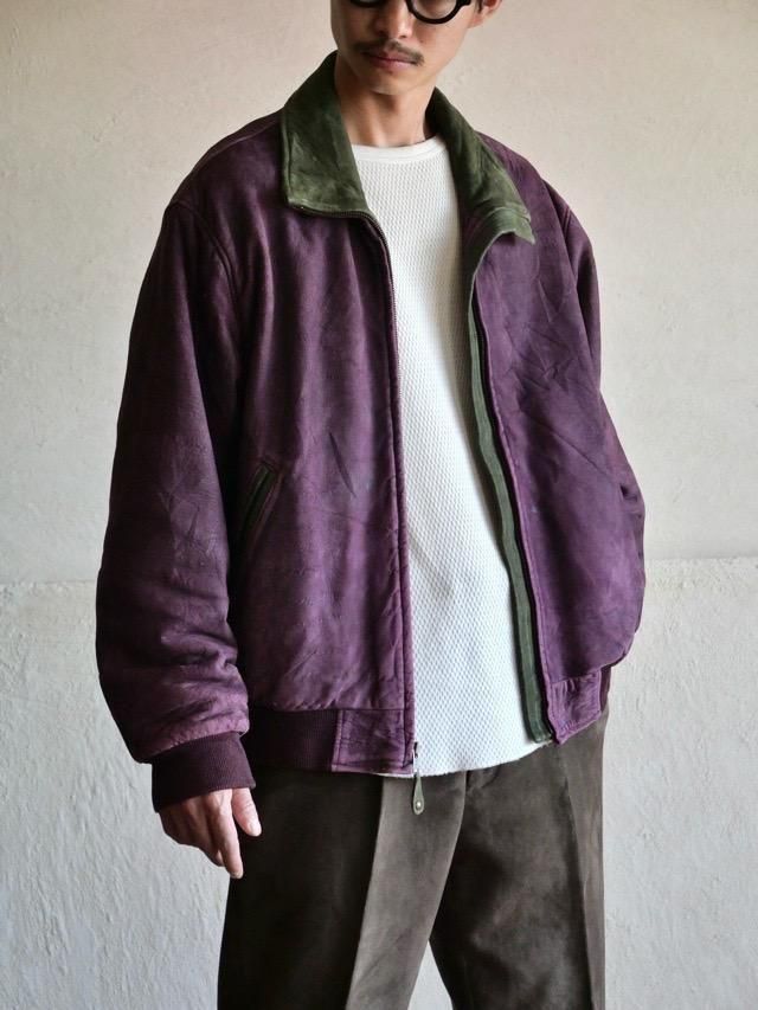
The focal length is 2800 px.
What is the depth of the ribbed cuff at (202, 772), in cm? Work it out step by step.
Endpoints: (152, 781), (247, 756)
True size ≈ 9.5 cm
Size in the image = √((247 - 152)² + (781 - 756)²) = 98 px
Depth = focal length × true size / size in the image = 2800 × 9.5 / 98 = 271.4 cm
